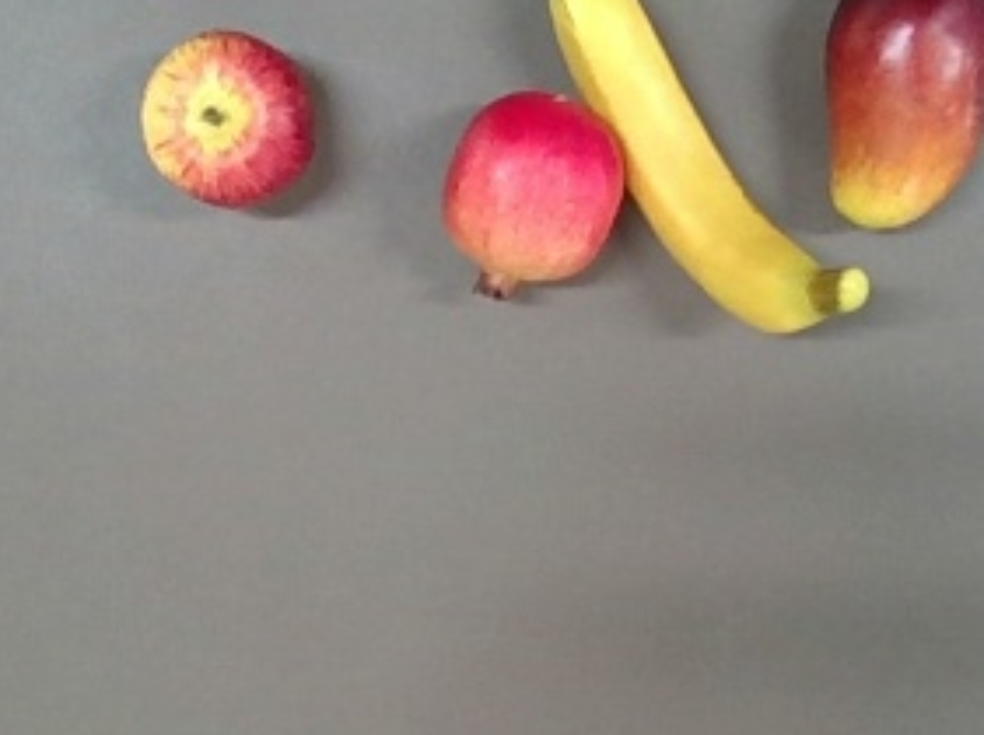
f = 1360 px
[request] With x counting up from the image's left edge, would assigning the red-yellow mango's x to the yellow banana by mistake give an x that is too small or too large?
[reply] too large
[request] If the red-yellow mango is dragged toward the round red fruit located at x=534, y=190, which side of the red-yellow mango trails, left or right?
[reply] right
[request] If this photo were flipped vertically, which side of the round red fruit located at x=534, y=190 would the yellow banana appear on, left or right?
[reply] right
